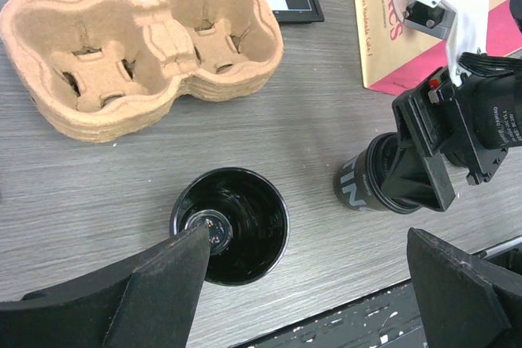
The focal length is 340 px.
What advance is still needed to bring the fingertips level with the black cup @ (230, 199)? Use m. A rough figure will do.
0.12 meters
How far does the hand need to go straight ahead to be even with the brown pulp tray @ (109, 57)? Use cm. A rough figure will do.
20 centimeters
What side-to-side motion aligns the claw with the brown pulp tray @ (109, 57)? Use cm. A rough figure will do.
17 centimeters to the left
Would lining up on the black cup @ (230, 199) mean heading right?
no
